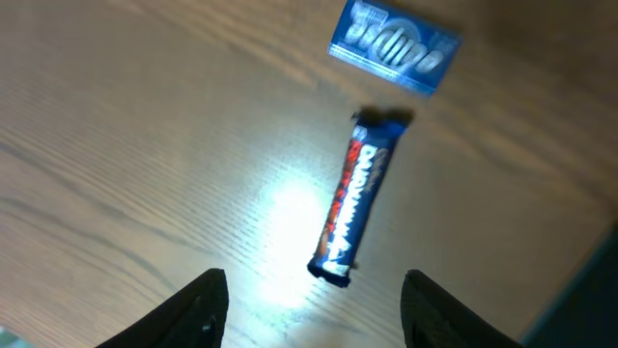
Prompt: If someone wants the gripper to touch the blue packet at column 380, row 127, which way, right or left, should they move it in the camera's view?
Response: right

Prompt: Ranking the objects by how close they appear to the image's bottom edge, closest first, does the blue Eclipse gum pack rank above the blue packet at column 380, row 127?
Response: no

